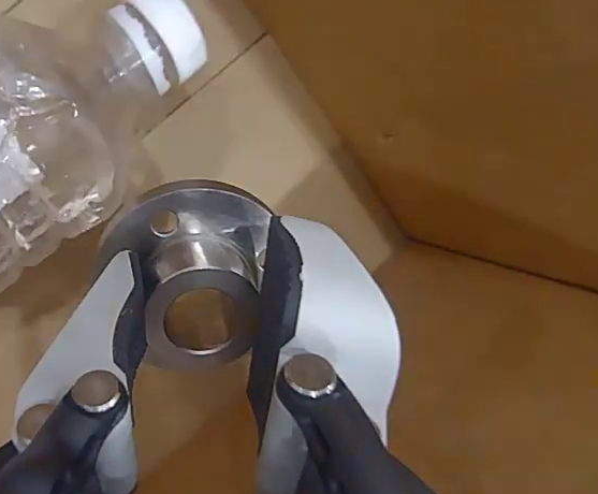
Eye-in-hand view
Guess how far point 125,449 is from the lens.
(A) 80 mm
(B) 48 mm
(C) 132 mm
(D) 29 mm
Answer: (A)
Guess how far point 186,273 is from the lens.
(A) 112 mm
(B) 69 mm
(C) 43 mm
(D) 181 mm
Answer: (A)
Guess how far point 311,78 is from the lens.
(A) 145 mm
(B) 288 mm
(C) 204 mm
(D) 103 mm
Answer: (C)
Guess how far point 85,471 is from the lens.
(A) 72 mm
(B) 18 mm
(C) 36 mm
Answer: (A)
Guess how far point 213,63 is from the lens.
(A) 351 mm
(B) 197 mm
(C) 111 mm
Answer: (B)
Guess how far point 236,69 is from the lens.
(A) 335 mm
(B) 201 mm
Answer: (B)
